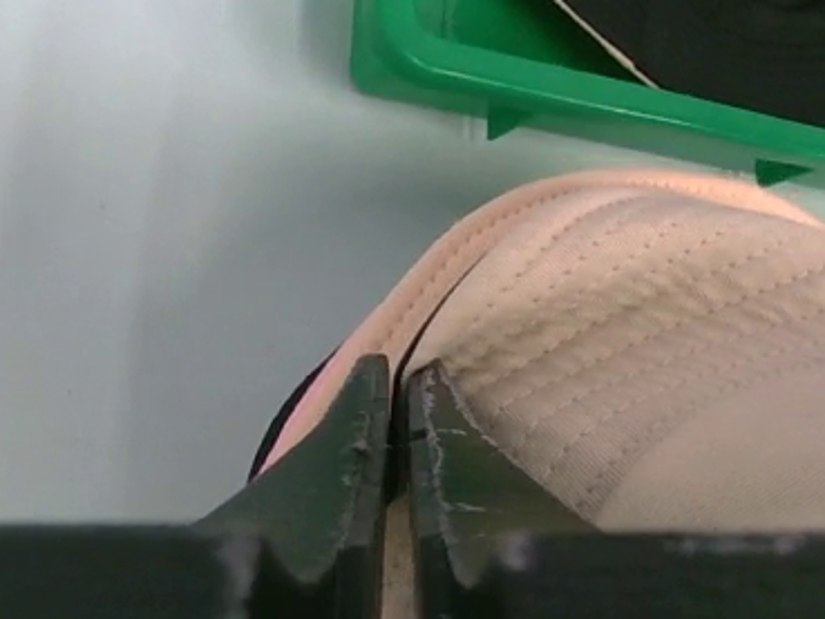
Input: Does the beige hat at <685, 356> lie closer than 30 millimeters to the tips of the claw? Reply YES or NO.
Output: NO.
